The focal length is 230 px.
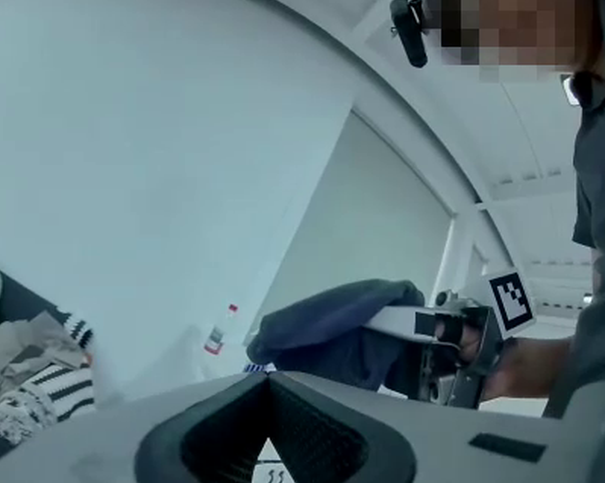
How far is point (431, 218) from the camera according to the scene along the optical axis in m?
2.034

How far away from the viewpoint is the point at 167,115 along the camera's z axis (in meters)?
0.866

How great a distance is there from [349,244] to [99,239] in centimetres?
137.2

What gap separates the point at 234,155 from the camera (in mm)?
1010

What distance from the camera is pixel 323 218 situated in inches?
55.94

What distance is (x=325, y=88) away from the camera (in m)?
1.327

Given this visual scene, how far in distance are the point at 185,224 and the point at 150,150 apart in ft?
1.208

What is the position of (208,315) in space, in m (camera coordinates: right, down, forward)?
(-0.397, 0.318, 0.889)

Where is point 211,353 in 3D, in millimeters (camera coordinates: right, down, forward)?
(-315, 401, 712)

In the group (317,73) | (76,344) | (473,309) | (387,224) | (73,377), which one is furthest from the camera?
(387,224)

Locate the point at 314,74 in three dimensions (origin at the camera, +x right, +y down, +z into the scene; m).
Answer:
(0.107, -1.044, 1.297)

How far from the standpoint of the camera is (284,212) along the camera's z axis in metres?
1.108

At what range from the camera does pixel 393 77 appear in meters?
1.390

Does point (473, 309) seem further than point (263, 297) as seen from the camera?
No

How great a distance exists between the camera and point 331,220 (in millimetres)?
1448

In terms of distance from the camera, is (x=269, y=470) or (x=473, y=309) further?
(x=269, y=470)

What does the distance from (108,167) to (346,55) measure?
1.651 meters

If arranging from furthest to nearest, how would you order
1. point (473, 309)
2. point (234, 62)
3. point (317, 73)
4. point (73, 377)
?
point (317, 73) > point (234, 62) > point (73, 377) > point (473, 309)

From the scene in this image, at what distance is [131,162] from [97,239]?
35.4 centimetres

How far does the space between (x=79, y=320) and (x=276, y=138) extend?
1.225 metres

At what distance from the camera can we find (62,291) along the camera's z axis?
59.1cm

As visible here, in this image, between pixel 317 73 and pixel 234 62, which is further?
pixel 317 73

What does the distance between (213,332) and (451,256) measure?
2.190m
